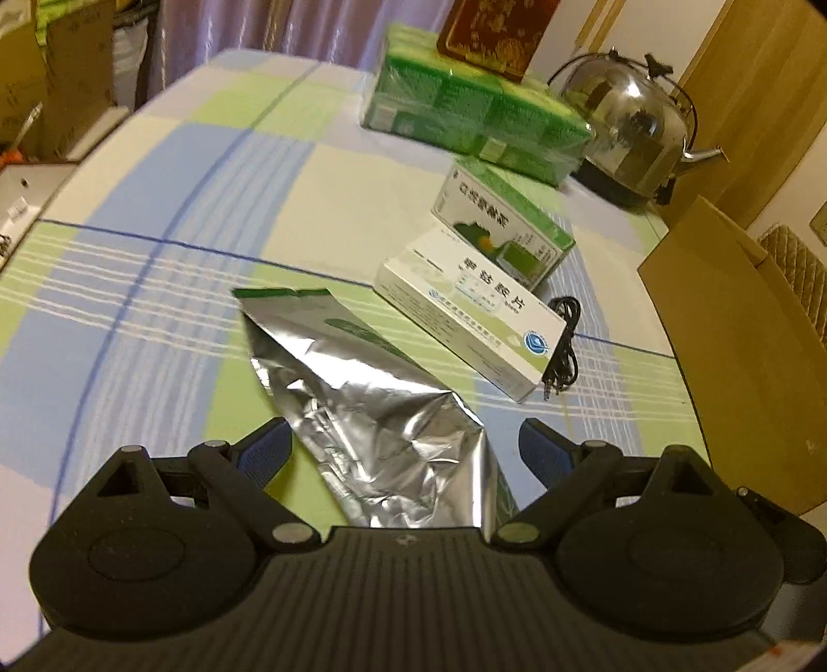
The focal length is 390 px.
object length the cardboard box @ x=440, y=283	0.117 m
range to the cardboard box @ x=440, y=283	0.241 m
